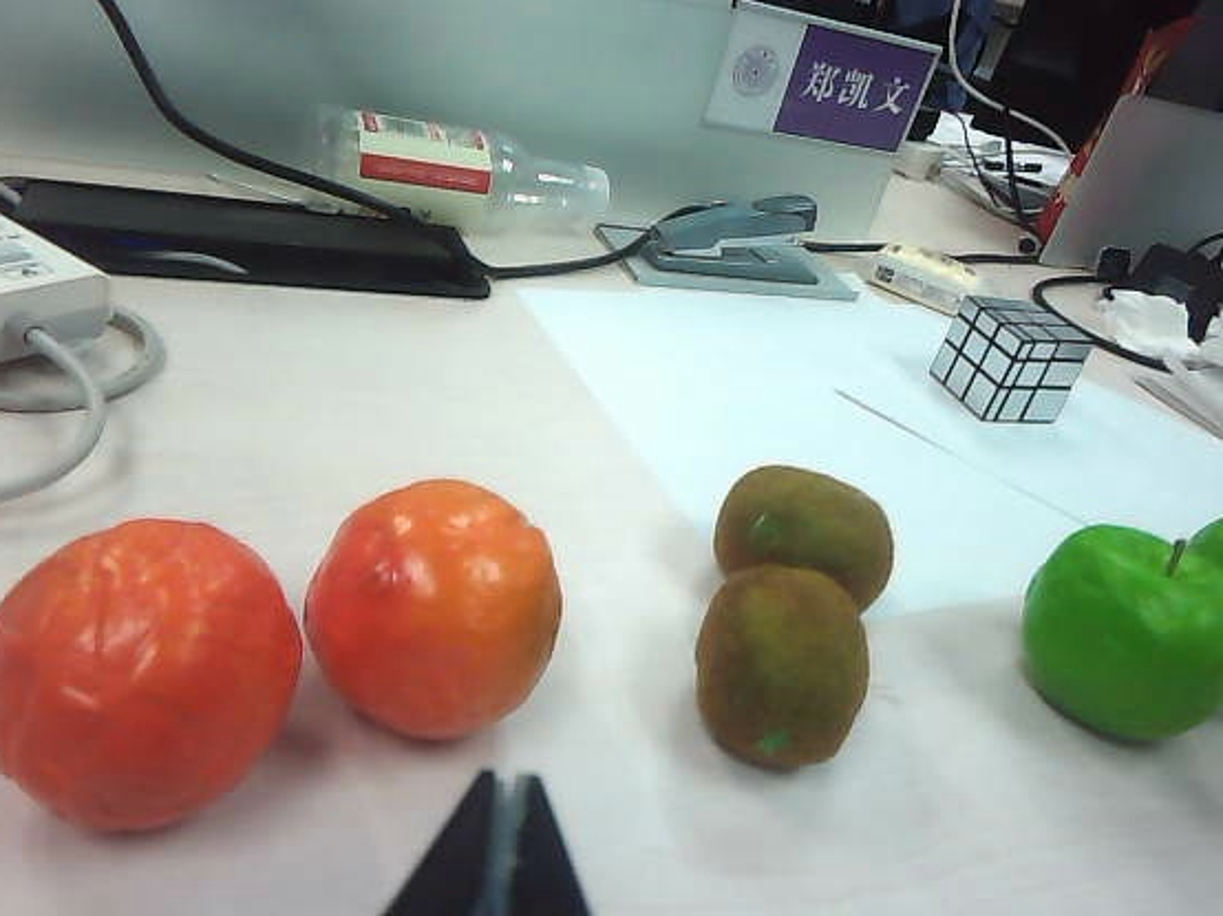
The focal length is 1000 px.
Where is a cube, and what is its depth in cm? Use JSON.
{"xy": [1012, 358], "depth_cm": 59.8}
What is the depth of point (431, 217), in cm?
64.7
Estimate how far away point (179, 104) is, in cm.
62.3
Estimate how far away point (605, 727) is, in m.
0.335
